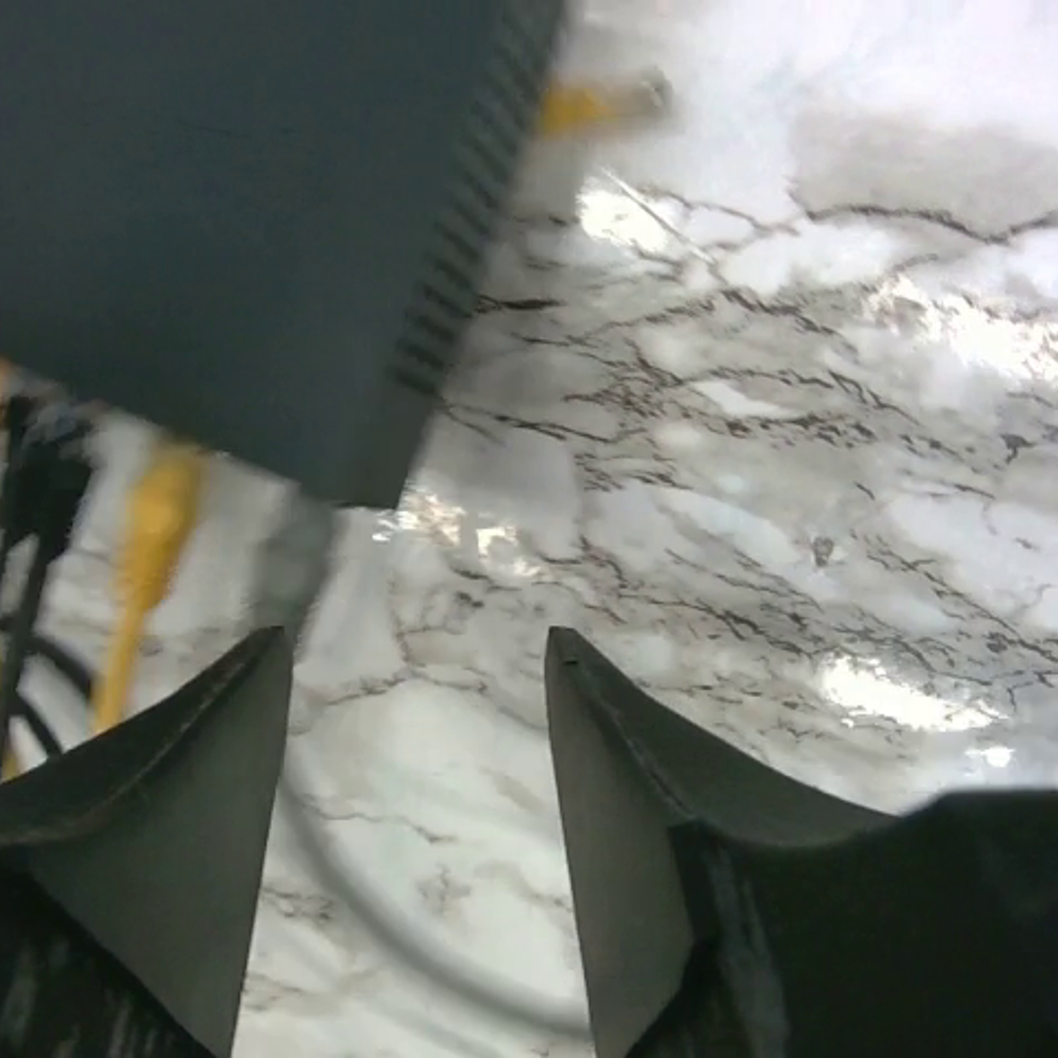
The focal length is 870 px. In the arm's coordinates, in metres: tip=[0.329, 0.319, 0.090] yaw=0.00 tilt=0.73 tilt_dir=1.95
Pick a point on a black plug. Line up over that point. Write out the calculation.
Black plug: pixel (49, 477)
Where the gripper would land: (513, 557)
Offset right in the picture ≈ -0.128 m
Offset up in the picture ≈ 0.018 m
Picture right, in the arm's axes = (cos(yaw), sin(yaw)) = (cos(0.00), sin(0.00)) = (1.000, 0.000)
Picture up, in the arm's axes = (-sin(yaw), cos(yaw)) = (0.000, 1.000)
Move = offset right × picture right + offset up × picture up = -0.128 × (1.000, 0.000) + 0.018 × (0.000, 1.000) = (-0.128, 0.018) m
Goal = tip + move = (0.329, 0.319) + (-0.128, 0.018) = (0.201, 0.337) m
Distance to move = √((-0.128)² + 0.018²) = 0.129 m
Lined up to begin with (within 0.02 m)? 0.129 ≥ 0.02, so no
